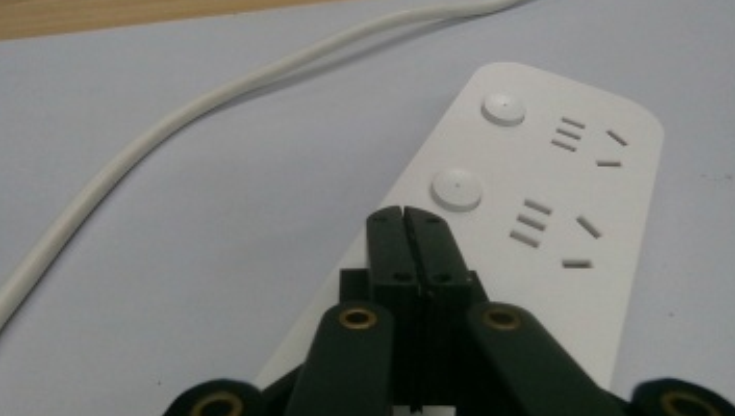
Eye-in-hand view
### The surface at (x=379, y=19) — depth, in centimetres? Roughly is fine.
Looks like 22 cm.

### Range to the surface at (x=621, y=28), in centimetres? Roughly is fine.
26 cm from the camera.

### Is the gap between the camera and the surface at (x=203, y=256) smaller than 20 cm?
yes

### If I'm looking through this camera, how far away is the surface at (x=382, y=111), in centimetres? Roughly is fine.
Roughly 20 cm from the viewpoint.

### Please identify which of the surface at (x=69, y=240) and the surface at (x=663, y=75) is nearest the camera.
The surface at (x=69, y=240), I think.

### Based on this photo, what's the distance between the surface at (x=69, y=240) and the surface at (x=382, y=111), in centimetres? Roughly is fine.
Straight line: 13 cm.

